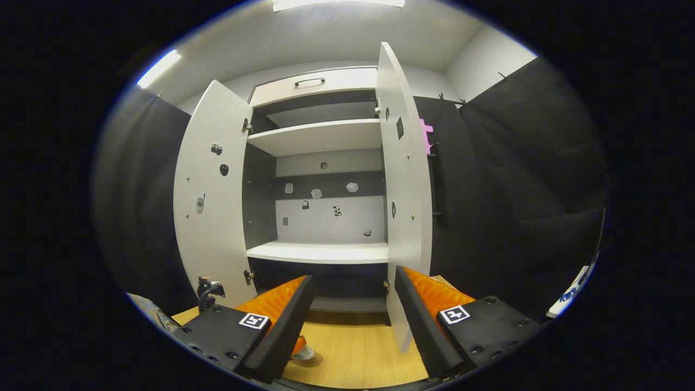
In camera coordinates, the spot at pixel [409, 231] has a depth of 27 centimetres.
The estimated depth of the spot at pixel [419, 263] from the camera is 21 centimetres.
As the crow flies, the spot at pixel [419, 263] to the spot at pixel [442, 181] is 86 centimetres.
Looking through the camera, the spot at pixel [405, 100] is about 22 centimetres away.
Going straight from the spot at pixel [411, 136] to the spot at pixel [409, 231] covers 17 centimetres.
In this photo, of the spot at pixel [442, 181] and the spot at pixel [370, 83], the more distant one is the spot at pixel [442, 181].
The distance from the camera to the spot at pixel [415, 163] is 22 centimetres.
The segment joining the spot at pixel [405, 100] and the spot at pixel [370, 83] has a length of 38 centimetres.
